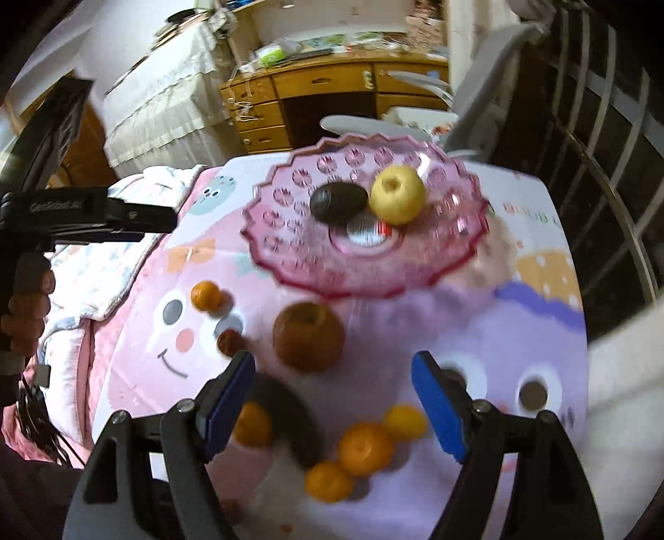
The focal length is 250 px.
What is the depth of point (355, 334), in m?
0.249
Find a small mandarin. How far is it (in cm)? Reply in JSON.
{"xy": [206, 296], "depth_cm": 27.1}
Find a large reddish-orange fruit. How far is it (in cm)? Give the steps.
Position in the image: (309, 335)
Endpoints: (272, 337), (345, 337)
Size in the image = 345 − 272 = 73 px
Physical size ≈ 6.1 cm
Distance from the camera = focal length × physical size / size in the image = 250 × 6.1 / 73 = 20.9 cm
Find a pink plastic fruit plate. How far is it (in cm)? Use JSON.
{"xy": [291, 258], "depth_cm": 26.4}
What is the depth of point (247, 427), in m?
0.185
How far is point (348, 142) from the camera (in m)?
0.327
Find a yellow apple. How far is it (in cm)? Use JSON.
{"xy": [397, 194], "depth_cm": 26.0}
